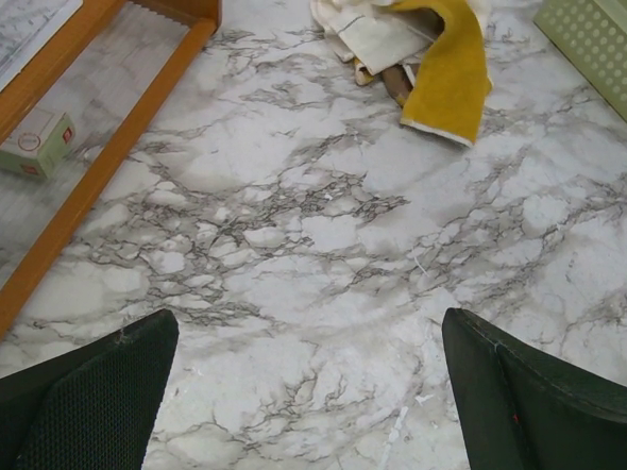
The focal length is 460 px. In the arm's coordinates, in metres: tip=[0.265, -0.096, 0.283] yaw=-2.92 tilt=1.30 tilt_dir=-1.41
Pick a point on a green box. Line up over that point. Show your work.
Green box: at (31, 153)
Going straight down, the gripper lands at: (248, 410)
Gap right in the picture ≈ -0.198 m
Gap up in the picture ≈ 0.195 m
Picture right, in the arm's axes = (cos(yaw), sin(yaw)) = (cos(-2.92), sin(-2.92)) = (-0.976, -0.220)
Picture up, in the arm's axes = (-sin(yaw), cos(yaw)) = (0.220, -0.976)
Move = gap right * picture right + gap up * picture up = -0.198 * (-0.976, -0.220) + 0.195 * (0.220, -0.976) = (0.236, -0.147) m
Goal = tip + move = (0.265, -0.096) + (0.236, -0.147) = (0.501, -0.243) m
Length of the move = sqrt(0.236^2 + (-0.147)^2) = 0.278 m
Lined up before the move (within 0.02 m)? 0.278 >= 0.02, so no
